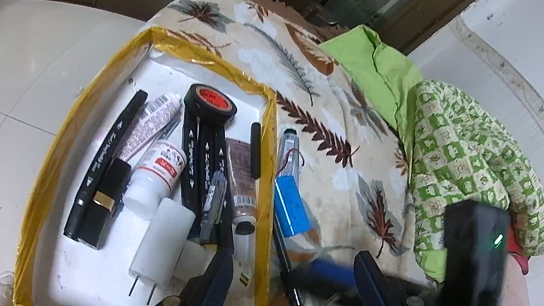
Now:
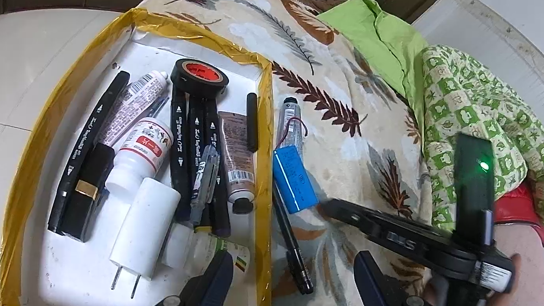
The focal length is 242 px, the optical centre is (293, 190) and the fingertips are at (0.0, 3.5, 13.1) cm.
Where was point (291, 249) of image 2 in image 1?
[285, 269]
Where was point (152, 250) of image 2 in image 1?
[169, 263]
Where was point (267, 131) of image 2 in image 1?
[270, 161]
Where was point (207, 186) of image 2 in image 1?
[215, 209]
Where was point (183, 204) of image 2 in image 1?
[195, 223]
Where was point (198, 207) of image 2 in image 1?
[207, 226]
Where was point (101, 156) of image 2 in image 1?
[118, 170]
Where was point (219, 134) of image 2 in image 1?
[227, 161]
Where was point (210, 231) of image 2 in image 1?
[216, 248]
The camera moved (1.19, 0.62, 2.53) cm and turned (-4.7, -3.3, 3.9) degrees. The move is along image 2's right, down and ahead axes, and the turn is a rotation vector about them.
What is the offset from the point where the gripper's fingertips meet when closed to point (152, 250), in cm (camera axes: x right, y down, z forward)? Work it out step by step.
Same point in image 1: (169, 263)
Lens distortion: too large to triangulate
Estimated depth ≈ 11.5 cm
Right of the camera ≈ -7.8 cm
Down from the camera ≈ 3.3 cm
From the fingertips = (right, down, depth) - fingertips = (-7.8, 3.3, 11.5) - (0.0, 3.5, 13.1) = (-7.8, -0.2, -1.6) cm
Between the fingers? no
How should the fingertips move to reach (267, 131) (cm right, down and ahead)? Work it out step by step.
Same point in image 1: (270, 161)
Lens distortion: small
Corrected for the turn = (270, 161) rotated by (4.7, 3.3, -3.9) degrees = (281, 142)
Parallax in x = 281 - 267 = 14 px
Pixels from centre = 281 - 293 = -12 px
Depth = (focal length * move right - pixels from centre * move ahead) / parallax = (242 * 1.19 - (-12) * 2.53) / 14 = (287.98 - (-30.36)) / 14 = 318.34 / 14 = 22.7 cm
Right of the camera ≈ -2.5 cm
Down from the camera ≈ -5.7 cm
From the fingertips = (right, down, depth) - fingertips = (-2.5, -5.7, 22.7) - (0.0, 3.5, 13.1) = (-2.5, -9.2, 9.6) cm
Between the fingers? no
